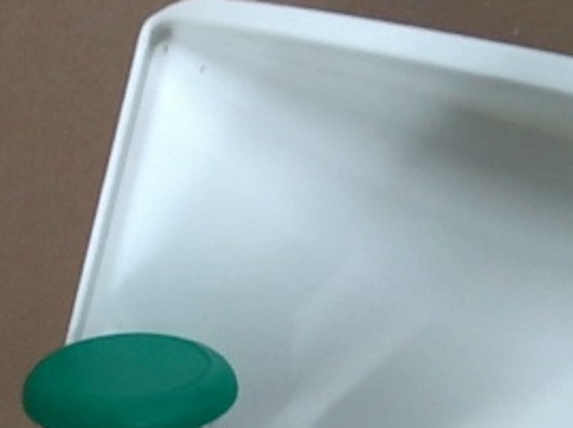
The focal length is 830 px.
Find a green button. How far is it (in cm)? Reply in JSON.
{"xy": [131, 392], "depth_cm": 13.8}
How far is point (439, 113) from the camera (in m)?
0.181
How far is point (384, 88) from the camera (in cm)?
18.0
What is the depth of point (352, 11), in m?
0.235
